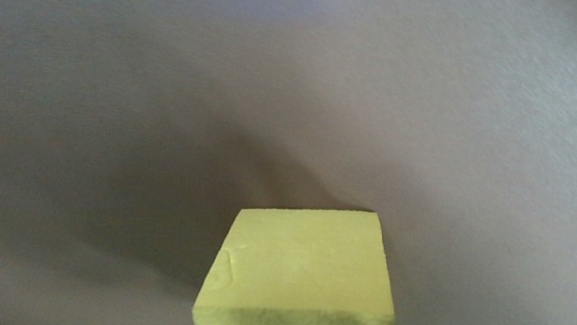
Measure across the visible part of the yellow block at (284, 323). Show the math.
Real size ≈ 5.8 cm
Endpoints: (195, 323), (393, 323)
Size in the image = 393 - 195 = 198 px
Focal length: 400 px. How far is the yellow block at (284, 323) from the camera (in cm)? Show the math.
Distance from the camera = focal length · real size / size in the image = 400 · 5.8 / 198 = 11.7 cm
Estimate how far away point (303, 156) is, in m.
0.155
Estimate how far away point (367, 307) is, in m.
0.117
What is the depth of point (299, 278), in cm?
12.7
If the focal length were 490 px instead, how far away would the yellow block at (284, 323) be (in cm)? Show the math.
Distance from the camera = focal length · real size / size in the image = 490 · 5.8 / 198 = 14.4 cm
